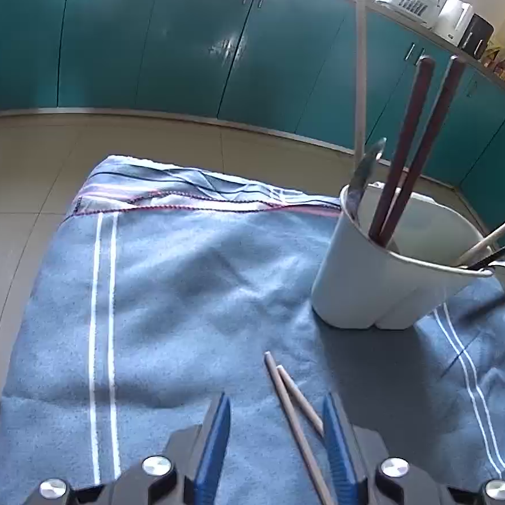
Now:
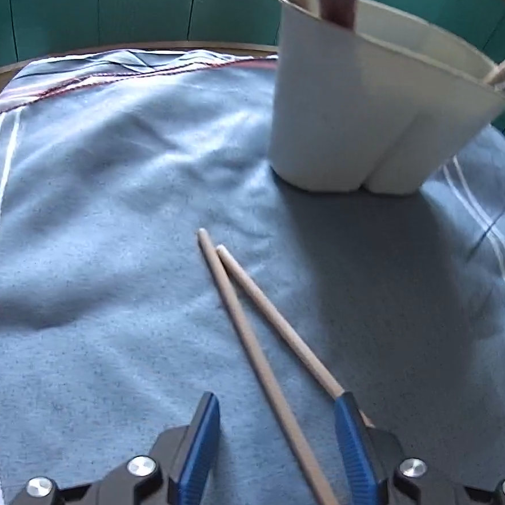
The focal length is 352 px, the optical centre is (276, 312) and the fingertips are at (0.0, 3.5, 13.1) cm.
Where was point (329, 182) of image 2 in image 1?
[352, 323]
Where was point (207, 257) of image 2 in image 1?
[271, 372]
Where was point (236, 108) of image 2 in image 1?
[289, 252]
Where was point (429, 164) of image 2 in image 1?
[421, 311]
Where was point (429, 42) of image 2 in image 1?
[435, 219]
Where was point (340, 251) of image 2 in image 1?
[355, 372]
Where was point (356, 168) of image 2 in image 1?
[371, 315]
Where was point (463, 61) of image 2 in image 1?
[457, 235]
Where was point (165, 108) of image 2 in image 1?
[238, 247]
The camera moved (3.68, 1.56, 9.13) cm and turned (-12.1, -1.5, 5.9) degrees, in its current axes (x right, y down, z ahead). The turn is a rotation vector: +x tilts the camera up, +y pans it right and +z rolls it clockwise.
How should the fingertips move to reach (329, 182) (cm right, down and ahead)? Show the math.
In image 1: (352, 323)
Lens distortion: too large to triangulate
Estimated depth ≈ 18.5 cm
Right of the camera ≈ 3.0 cm
Down from the camera ≈ -7.2 cm
Offset = (right, down, depth) - fingertips = (3.0, -7.2, 18.5) - (0.0, 3.5, 13.1) = (3.0, -10.7, 5.4) cm
Would closing now pinch that exact spot? no
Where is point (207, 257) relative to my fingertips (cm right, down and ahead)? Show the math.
In image 1: (271, 372)
Lens distortion: small
Corrected for the turn = (271, 372) rotated by (12.1, 1.5, -5.9) degrees = (283, 297)
Parallax in x = 283 - 207 = 76 px
Pixels from centre = 283 - 276 = 7 px
Depth = (focal length × move right - pixels from centre × move ahead) / parallax = (352 × 3.68 - 7 × 9.13) / 76 = (1295.36 - 63.91) / 76 = 1231.45 / 76 = 16.2 cm
Right of the camera = (x - centre x) × depth / focal length = (207 - 276) × 16.2 / 352 = -3.2 cm
Down from the camera = (y - centre y) × depth / focal length = (257 - 312) × 16.2 / 352 = -2.5 cm
Offset = (right, down, depth) - fingertips = (-3.2, -2.5, 16.2) - (0.0, 3.5, 13.1) = (-3.2, -6.0, 3.1) cm
Would closing now pinch that exact spot? no
